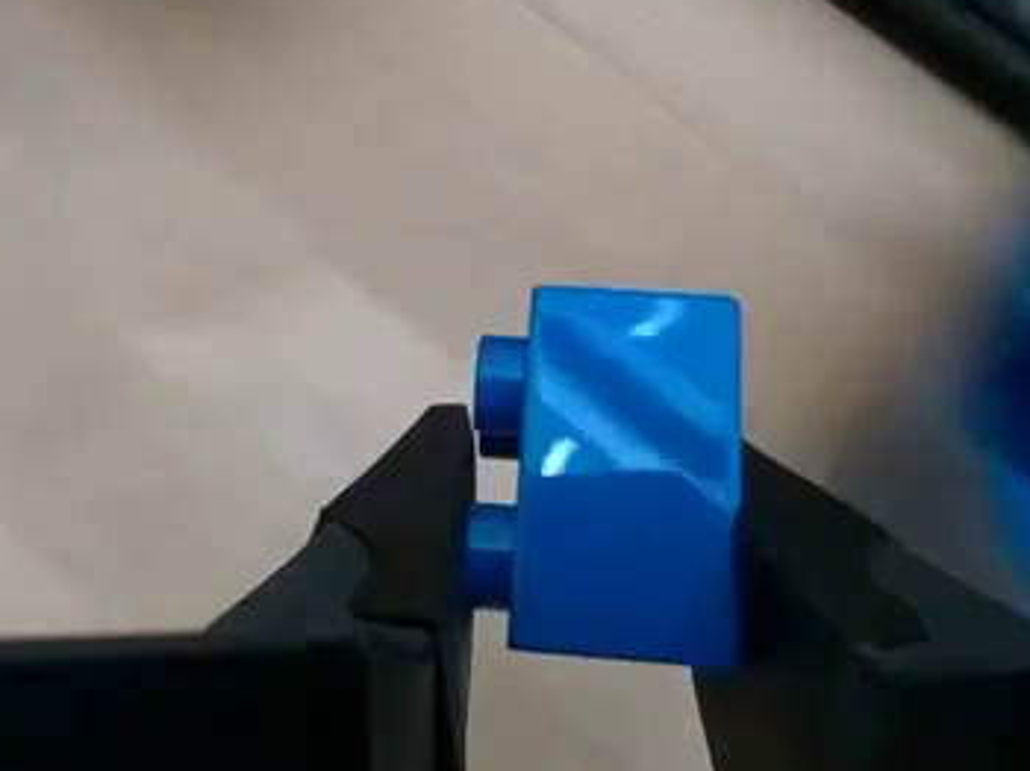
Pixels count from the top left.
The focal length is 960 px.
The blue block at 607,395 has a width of 2 cm.
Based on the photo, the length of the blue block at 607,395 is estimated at 3 cm.
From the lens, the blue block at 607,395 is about 8 cm away.
